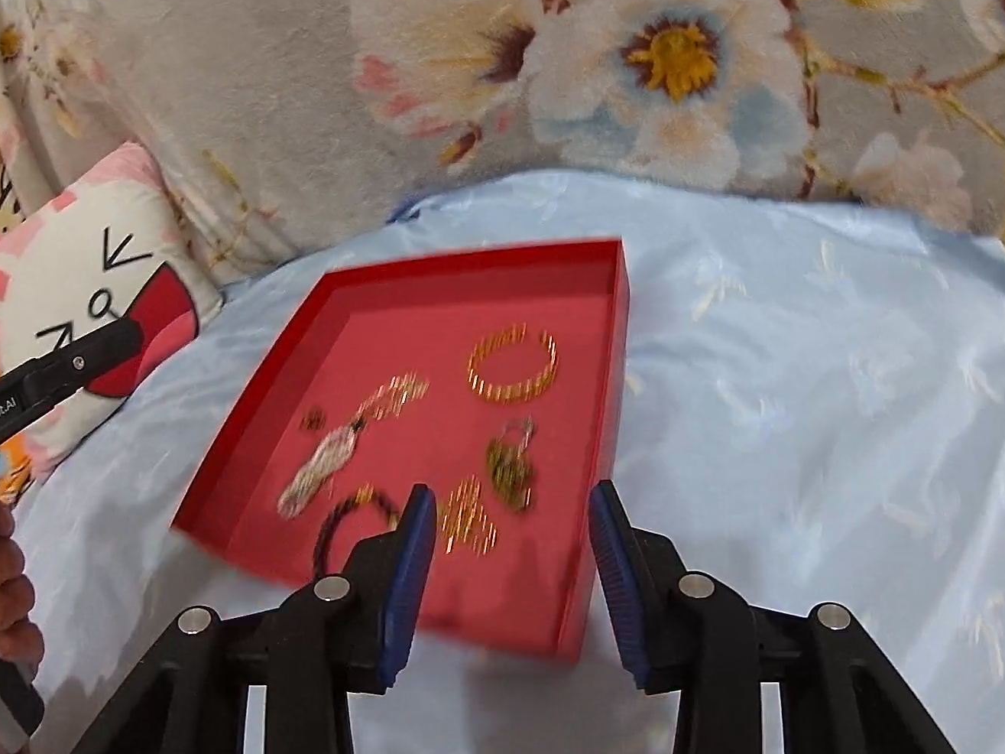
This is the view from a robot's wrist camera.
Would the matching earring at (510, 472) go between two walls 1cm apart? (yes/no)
no
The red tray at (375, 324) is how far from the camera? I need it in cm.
37.9cm
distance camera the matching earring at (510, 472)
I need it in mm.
252mm
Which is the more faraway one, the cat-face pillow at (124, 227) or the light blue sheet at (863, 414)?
the cat-face pillow
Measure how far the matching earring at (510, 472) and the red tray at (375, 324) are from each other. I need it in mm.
195mm
